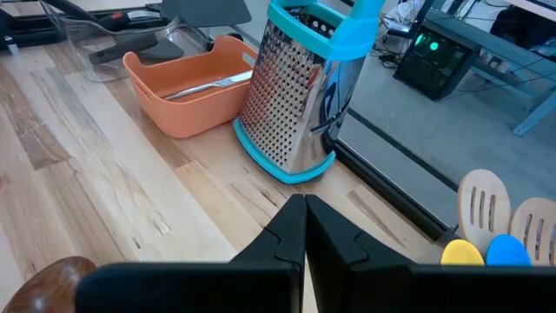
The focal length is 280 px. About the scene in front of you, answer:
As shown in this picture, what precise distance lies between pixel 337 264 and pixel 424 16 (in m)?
3.371

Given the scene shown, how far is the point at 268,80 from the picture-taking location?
0.351 meters

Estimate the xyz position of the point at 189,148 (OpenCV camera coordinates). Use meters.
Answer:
(-0.131, -0.014, 0.418)

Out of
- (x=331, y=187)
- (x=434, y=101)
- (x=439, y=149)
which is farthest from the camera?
(x=434, y=101)

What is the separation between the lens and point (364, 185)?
0.442 metres

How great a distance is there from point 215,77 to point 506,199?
1.546 feet

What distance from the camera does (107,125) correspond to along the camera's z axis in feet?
1.356

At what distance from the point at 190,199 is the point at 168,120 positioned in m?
0.114

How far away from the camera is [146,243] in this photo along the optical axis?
12.24 inches

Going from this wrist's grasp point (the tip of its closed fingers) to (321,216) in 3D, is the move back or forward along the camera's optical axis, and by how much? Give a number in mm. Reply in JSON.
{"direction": "back", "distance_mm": 26}

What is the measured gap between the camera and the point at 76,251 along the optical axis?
28.9cm

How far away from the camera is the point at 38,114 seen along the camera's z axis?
401 millimetres

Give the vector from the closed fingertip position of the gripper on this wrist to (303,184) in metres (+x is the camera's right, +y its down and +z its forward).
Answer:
(0.026, 0.021, 0.308)

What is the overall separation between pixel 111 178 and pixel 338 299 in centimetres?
36.8

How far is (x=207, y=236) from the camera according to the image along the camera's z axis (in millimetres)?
332

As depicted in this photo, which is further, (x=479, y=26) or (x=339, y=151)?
(x=479, y=26)

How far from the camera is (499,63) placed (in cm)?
252.9

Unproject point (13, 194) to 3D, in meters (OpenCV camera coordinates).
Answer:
(-0.298, 0.041, 0.316)

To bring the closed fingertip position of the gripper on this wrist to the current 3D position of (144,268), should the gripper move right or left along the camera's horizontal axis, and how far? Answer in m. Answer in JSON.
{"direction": "left", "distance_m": 0.027}

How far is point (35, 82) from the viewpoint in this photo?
44.3 cm

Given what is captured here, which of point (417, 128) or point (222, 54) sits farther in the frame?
point (417, 128)

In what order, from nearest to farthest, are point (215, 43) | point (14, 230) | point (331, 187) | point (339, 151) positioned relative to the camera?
point (14, 230)
point (331, 187)
point (339, 151)
point (215, 43)

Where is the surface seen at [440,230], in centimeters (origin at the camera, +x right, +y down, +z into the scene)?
(22.7, 10.2, 39.3)

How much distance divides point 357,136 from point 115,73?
169.3 centimetres

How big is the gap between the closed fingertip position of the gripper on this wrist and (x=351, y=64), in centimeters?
23.9

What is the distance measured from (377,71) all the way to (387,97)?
1.441ft

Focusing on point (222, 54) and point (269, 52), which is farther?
point (222, 54)
